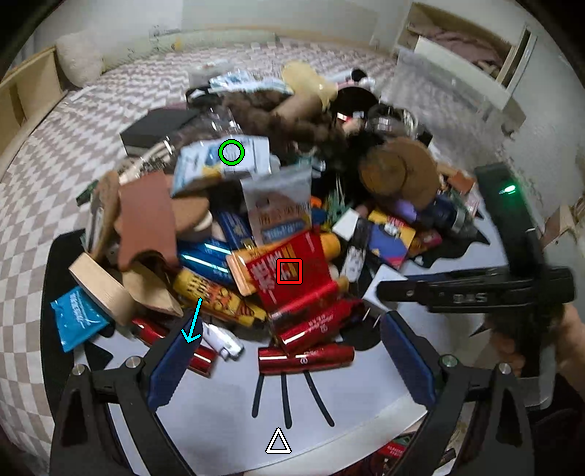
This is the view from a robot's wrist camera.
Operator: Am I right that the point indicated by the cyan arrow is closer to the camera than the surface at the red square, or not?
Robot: Yes
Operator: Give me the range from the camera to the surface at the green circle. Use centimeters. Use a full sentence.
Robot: From the lens, the surface at the green circle is about 19 cm away.
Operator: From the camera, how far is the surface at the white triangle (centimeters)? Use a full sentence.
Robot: The depth of the surface at the white triangle is 14 cm.
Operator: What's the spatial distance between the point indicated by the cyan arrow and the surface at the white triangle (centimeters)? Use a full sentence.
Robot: Taking depth into account, the point indicated by the cyan arrow and the surface at the white triangle are 13 cm apart.
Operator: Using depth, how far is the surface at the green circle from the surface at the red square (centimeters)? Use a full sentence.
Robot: As the crow flies, the surface at the green circle to the surface at the red square is 12 cm.
